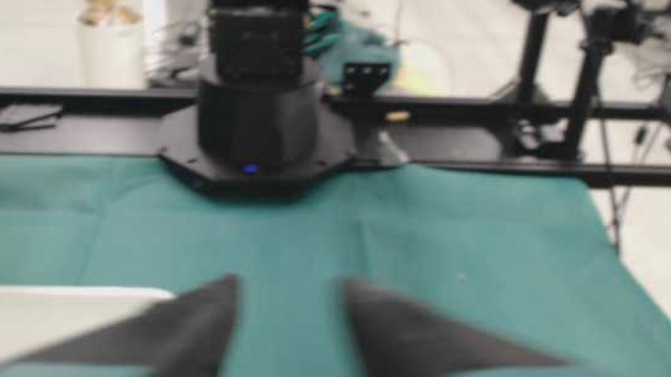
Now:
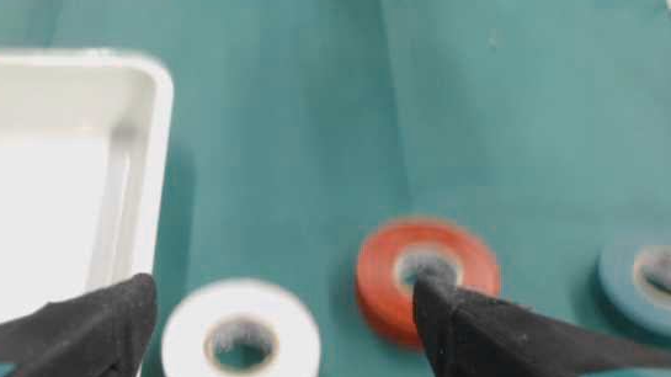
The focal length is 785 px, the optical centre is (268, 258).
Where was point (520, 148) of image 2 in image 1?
hidden
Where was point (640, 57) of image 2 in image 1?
[591, 289]
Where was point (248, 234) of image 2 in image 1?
out of view
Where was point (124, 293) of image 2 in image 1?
on the gripper
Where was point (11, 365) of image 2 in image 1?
on the gripper
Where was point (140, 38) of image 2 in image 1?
[157, 278]
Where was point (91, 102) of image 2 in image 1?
hidden
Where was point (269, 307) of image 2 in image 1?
out of view
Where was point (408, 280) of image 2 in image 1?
out of view
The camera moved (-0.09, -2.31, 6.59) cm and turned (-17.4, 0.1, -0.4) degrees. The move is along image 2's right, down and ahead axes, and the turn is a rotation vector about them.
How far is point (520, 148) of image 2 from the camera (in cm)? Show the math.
Same point in image 1: hidden, so can't triangulate
Depth by eye ≈ 50.2 cm
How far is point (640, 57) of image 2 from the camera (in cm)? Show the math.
Same point in image 1: (591, 289)
Lens distortion: small
Without the rotation = (591, 289) rotated by (17.4, -0.1, 0.4) degrees = (601, 48)
Shift in x = 601 - 640 = -39 px
Pixels from centre = 601 - 268 = 333 px
Depth = (focal length * move right - pixels from centre * move ahead) / shift = (785 * (-0.09) - 333 * 6.59) / (-39) = (-70.65 - 2194.47) / (-39) = -2265.12 / (-39) = 58.1 cm
